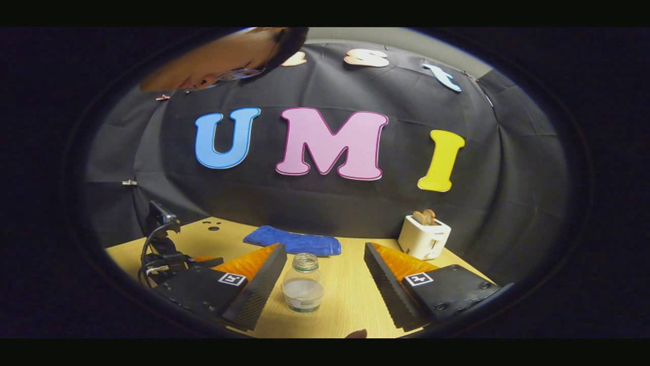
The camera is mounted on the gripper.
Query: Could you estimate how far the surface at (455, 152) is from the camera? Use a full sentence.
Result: The range from the camera to the surface at (455, 152) is 56.1 cm.
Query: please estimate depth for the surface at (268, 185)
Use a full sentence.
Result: The z-distance from the camera to the surface at (268, 185) is 64.3 cm.
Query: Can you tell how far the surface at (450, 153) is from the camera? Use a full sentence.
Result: The distance from the camera to the surface at (450, 153) is 56.6 cm.
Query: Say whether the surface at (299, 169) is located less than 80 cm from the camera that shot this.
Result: Yes.
